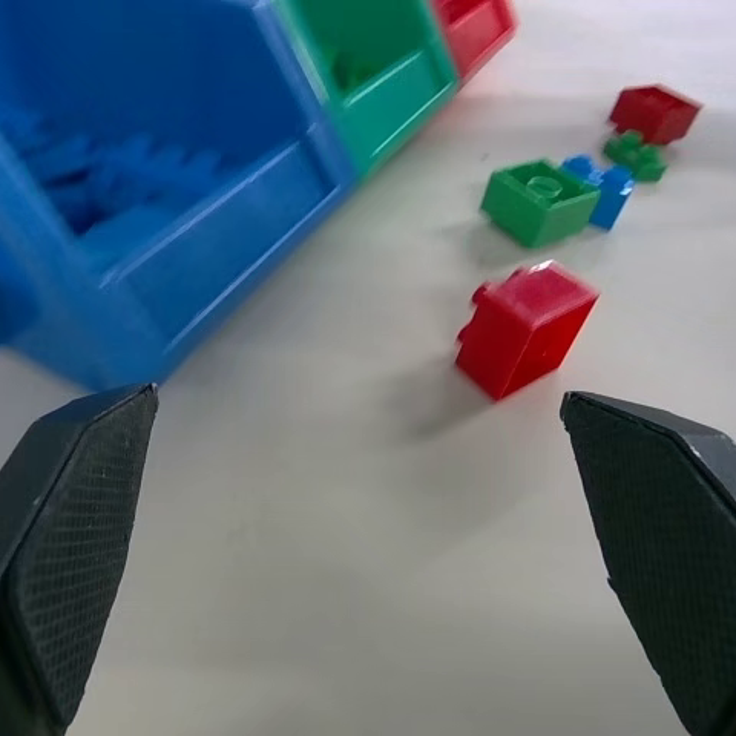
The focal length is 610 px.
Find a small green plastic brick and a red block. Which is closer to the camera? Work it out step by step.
Small green plastic brick: pixel (535, 200), depth ≈ 24.5 cm
Red block: pixel (519, 338), depth ≈ 17.4 cm
Depths: 17.4 < 24.5
Closer to the camera: red block
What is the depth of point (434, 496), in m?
0.162
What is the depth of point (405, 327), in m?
0.211
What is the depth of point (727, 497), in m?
0.065
